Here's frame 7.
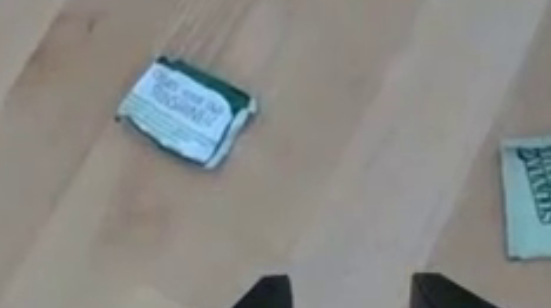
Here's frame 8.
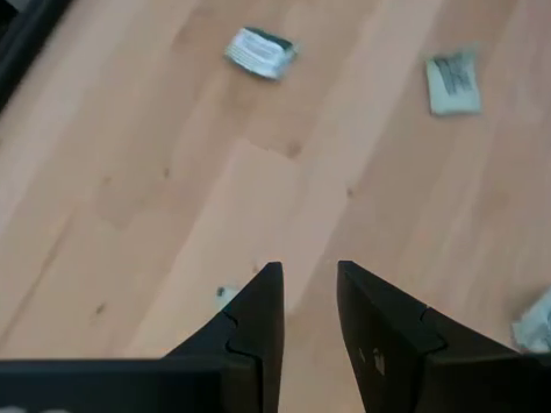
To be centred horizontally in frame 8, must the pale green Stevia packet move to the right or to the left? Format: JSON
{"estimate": "left"}
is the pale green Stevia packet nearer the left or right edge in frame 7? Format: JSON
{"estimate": "left"}
